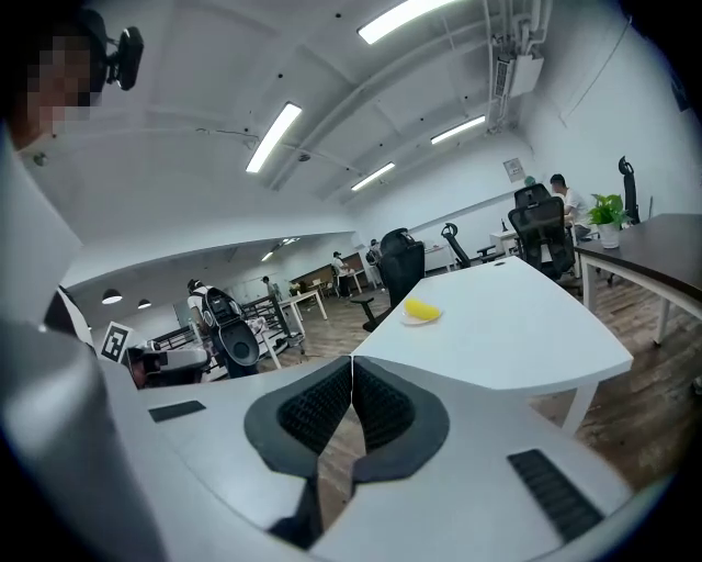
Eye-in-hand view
Q: How far does the surface at 267,237 lie from the point of view of this shot?
A: Around 3.35 m.
Q: I'd like to know how much farther the surface at 320,255 is than the surface at 331,183 from where the camera is.
A: Around 1.56 m.
Q: delta depth the surface at 239,193 vs the corn cob @ 421,313?
A: Around 2.46 m.
Q: What is the depth value of the surface at 315,311?
A: Around 5.13 m.
